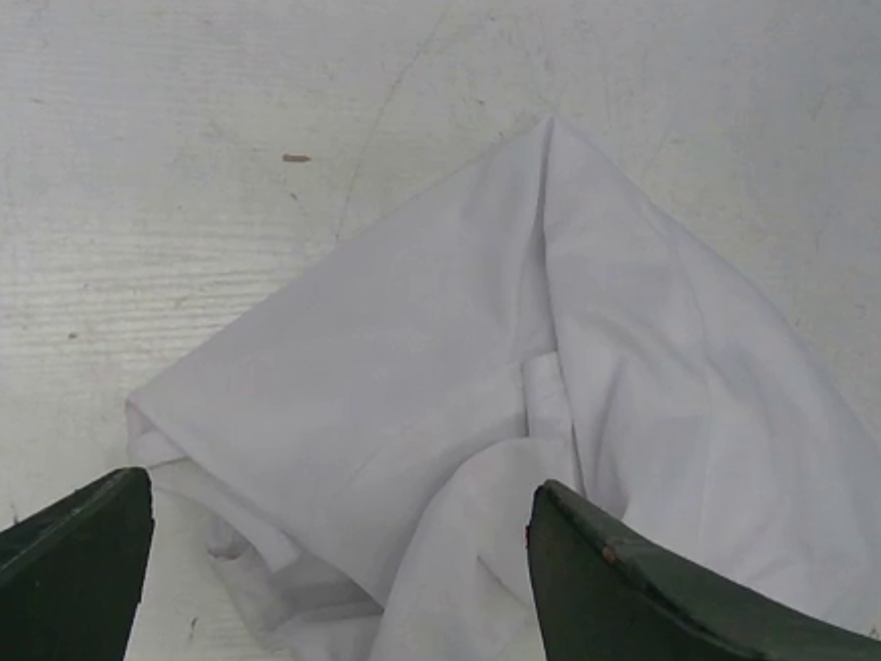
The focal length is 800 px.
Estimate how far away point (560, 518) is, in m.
0.12
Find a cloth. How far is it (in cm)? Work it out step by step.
Location: (526, 330)
Edges: (290, 649), (775, 312)
Apparent span = √((775 - 290)² + (649 - 312)²) = 591 px
Actual span ≈ 28.1 cm
Depth = focal length × actual span / apparent span = 800 × 28.1 / 591 = 38.0 cm
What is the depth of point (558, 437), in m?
0.33
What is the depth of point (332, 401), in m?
0.35
